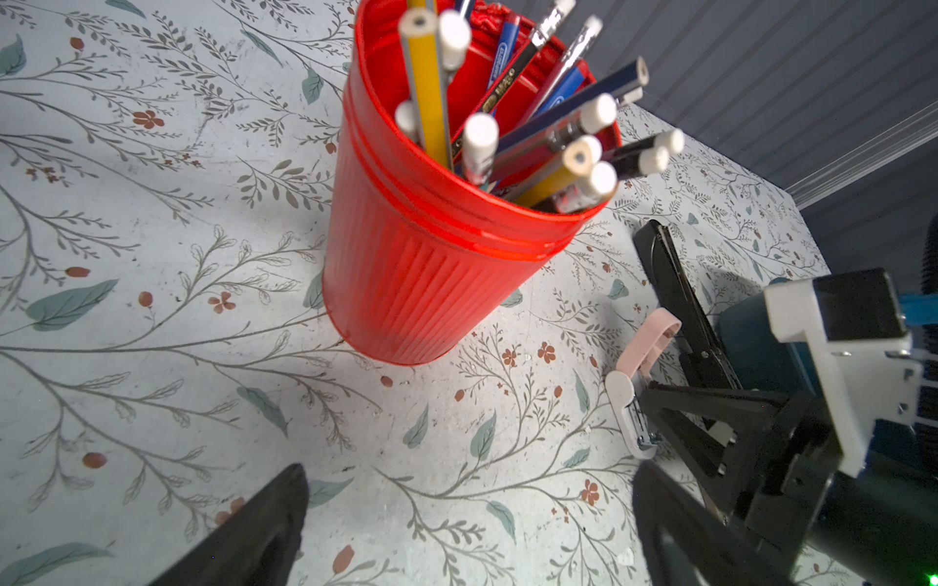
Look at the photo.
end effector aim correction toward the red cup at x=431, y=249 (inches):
left 0 and up 2
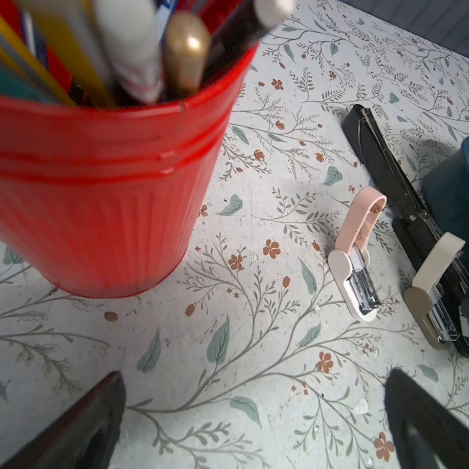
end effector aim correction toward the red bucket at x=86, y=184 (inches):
left 1 and up 3
